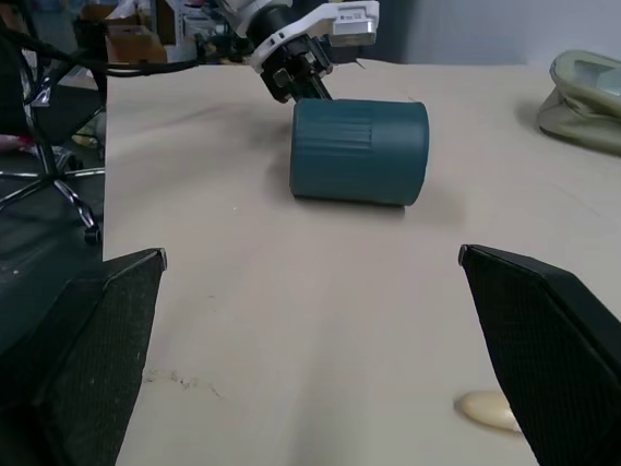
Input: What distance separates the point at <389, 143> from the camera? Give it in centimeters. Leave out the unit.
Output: 30.2
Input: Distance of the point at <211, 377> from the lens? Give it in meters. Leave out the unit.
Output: 0.202
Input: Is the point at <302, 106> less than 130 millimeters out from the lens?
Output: no
